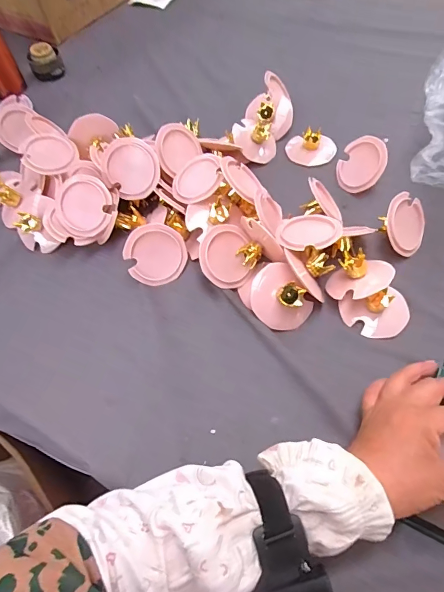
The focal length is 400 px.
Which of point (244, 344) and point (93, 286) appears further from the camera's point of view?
point (93, 286)

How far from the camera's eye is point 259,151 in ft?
2.252

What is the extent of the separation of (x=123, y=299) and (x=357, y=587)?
0.387m

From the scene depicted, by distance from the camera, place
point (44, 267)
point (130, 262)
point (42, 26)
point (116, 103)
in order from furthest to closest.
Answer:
point (42, 26)
point (116, 103)
point (44, 267)
point (130, 262)

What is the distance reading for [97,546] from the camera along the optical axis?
25.5 cm

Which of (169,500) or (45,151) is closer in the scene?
(169,500)

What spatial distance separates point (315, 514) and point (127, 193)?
1.405 ft

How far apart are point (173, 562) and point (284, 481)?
93 millimetres

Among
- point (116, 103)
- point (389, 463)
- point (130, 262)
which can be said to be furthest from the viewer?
point (116, 103)

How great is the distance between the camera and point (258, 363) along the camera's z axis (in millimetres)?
434

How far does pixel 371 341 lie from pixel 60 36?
93.5 cm

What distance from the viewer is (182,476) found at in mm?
326

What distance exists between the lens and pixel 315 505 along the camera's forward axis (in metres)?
0.274

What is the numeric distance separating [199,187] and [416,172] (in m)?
0.328

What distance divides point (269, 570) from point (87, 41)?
0.973 meters

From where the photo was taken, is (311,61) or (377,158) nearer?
(377,158)

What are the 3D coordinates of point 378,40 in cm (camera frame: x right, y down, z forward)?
(31.6, -51.6, 80.9)

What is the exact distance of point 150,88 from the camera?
0.741m

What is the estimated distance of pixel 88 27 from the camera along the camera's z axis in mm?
891

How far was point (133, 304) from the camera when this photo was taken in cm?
51.1

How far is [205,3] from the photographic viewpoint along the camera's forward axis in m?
0.957

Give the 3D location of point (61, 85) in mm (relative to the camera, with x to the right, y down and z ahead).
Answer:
(-323, -423, 803)

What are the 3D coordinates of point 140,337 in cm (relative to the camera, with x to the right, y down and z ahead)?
(-10.0, 5.1, 48.9)
